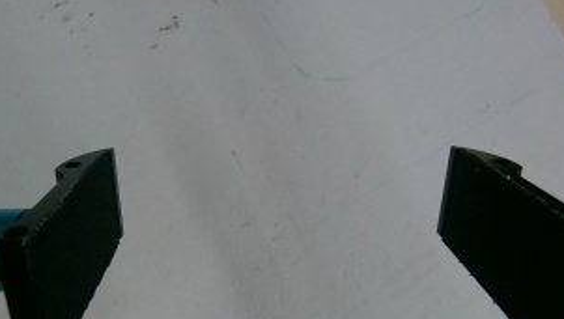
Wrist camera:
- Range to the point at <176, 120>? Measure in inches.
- 9.7 inches
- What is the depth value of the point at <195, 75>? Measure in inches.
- 10.0 inches
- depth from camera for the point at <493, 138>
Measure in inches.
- 11.9 inches
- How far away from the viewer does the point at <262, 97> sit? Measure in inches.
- 10.4 inches
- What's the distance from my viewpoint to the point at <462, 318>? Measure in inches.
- 10.9 inches
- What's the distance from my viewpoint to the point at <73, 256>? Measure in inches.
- 2.9 inches
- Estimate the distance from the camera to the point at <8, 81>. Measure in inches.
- 8.9 inches
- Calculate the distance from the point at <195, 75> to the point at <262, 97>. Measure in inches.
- 1.8 inches
